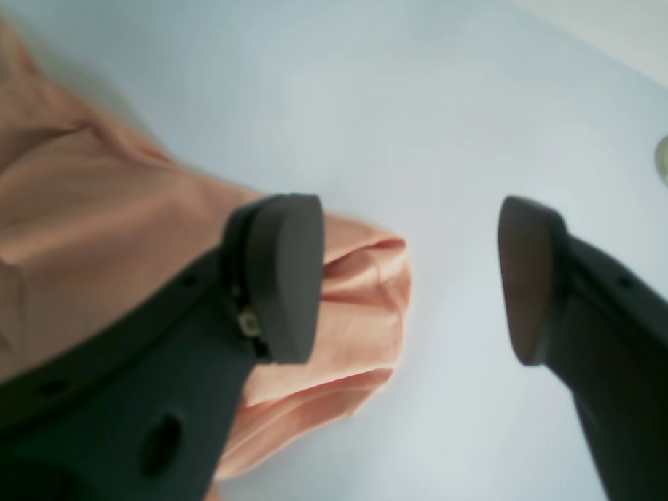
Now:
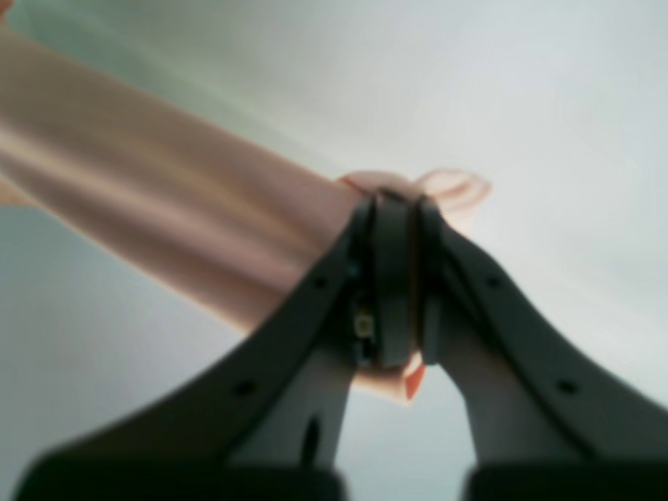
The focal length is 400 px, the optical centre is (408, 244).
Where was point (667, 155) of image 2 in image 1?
out of view
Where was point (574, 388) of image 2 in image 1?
on the gripper
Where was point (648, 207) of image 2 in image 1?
out of view
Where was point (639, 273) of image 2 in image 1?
out of view
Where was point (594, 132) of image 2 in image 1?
out of view
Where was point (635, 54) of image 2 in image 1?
out of view
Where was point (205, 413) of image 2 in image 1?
on the gripper
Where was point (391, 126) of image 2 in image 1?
out of view
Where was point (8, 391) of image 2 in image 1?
out of view
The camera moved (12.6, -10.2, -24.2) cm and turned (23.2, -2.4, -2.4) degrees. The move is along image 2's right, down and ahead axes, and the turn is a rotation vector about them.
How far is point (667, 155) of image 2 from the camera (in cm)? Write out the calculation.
Same point in image 1: out of view, so can't triangulate
Estimated depth ≈ 59.1 cm
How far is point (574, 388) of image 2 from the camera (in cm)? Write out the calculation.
Same point in image 1: it moves with the camera, so can't triangulate
Estimated depth ≈ 6.0 cm
